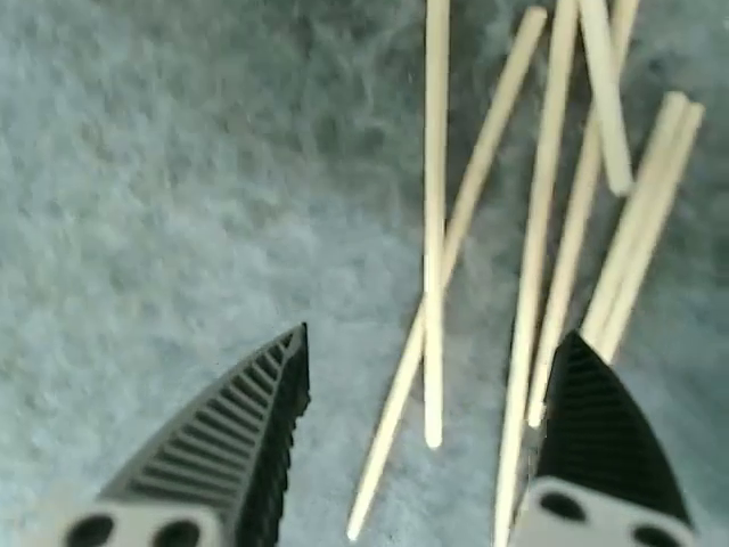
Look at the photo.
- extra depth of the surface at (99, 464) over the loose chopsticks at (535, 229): 4.8 cm
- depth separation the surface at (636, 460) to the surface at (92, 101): 6.3 cm
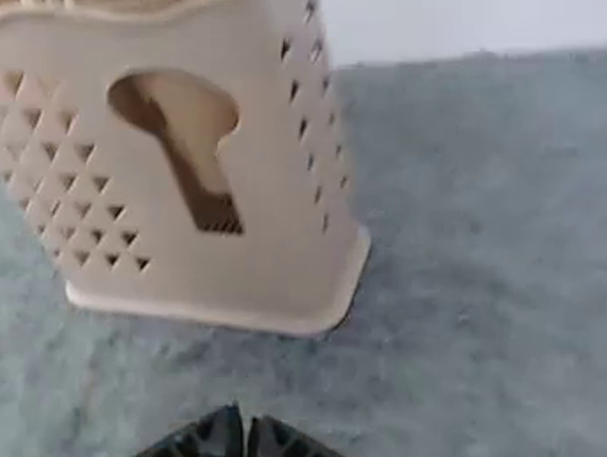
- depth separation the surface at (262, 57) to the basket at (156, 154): 4.9 cm
